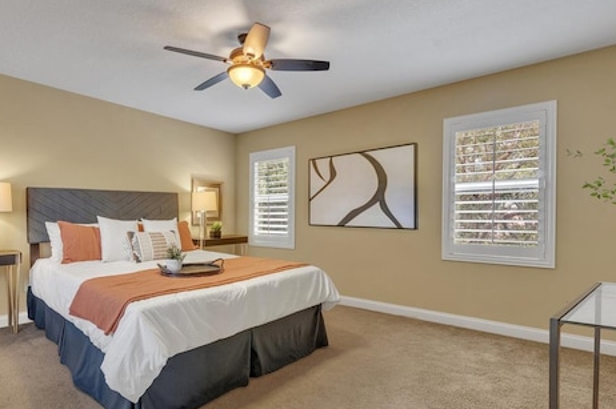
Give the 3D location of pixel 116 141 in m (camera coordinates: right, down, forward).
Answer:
(-2.47, -0.80, 4.61)

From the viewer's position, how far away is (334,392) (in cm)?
253

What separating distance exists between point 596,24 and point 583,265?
196 cm

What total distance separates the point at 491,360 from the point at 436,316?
1.03 metres

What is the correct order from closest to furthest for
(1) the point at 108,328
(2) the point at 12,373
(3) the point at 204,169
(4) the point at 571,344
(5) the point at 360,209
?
(1) the point at 108,328 → (2) the point at 12,373 → (4) the point at 571,344 → (5) the point at 360,209 → (3) the point at 204,169

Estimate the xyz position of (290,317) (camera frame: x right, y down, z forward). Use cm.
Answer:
(-16, 95, 307)

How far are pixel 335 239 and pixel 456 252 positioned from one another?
1.56m

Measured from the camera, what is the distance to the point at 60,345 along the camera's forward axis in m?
2.80

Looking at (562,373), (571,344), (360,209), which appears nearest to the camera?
(562,373)

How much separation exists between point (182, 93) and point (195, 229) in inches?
84.2

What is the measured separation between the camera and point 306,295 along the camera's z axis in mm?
3174

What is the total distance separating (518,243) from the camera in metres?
3.81

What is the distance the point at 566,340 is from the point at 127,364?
3768 millimetres

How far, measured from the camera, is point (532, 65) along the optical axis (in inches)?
151

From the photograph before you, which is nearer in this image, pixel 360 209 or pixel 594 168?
pixel 594 168

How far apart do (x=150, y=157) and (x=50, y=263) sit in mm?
2039

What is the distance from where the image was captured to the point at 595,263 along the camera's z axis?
3493 mm

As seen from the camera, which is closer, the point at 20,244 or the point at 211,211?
the point at 20,244

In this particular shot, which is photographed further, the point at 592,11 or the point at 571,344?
the point at 571,344

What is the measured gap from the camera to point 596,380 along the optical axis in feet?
7.23

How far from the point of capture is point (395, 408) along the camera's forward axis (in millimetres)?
2361

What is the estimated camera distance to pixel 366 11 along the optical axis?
2751 mm

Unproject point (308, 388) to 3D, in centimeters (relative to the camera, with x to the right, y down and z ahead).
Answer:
(0, 130, 257)
